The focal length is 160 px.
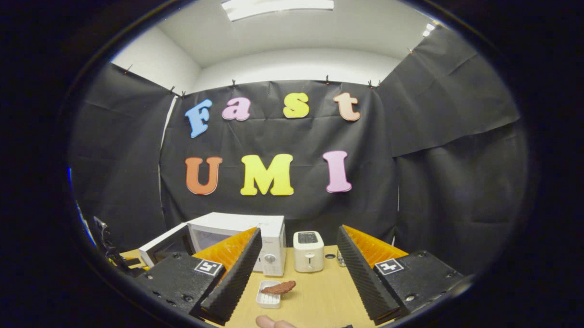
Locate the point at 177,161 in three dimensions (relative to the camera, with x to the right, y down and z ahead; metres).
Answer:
(-0.871, -0.028, 0.932)

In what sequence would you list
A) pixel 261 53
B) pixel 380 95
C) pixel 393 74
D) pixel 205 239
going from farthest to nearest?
pixel 261 53
pixel 380 95
pixel 393 74
pixel 205 239

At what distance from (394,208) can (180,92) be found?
2239 millimetres

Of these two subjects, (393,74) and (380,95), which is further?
(380,95)

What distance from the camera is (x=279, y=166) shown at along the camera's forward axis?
1.007 metres

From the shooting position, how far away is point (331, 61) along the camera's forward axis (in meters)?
1.295

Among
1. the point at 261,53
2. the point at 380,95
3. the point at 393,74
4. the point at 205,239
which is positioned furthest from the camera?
the point at 261,53

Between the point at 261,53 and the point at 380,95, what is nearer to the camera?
the point at 380,95

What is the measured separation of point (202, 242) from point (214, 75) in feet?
5.733

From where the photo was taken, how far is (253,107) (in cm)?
107.6

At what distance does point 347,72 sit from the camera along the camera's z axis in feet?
4.012

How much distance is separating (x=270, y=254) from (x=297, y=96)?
1.173 m

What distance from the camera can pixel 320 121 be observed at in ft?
3.465

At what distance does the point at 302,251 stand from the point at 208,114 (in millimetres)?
1197

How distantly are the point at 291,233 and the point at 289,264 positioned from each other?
0.316 m

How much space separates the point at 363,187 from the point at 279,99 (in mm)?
958

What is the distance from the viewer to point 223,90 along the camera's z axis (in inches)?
41.94

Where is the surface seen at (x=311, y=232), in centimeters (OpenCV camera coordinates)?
(10.0, 39.3, 70.1)

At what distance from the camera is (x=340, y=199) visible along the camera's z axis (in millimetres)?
939

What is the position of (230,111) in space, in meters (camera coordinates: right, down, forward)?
(-0.465, -0.453, 1.049)

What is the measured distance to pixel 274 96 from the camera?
1.097 metres

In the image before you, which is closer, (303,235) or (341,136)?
(303,235)

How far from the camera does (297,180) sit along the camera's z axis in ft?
3.220
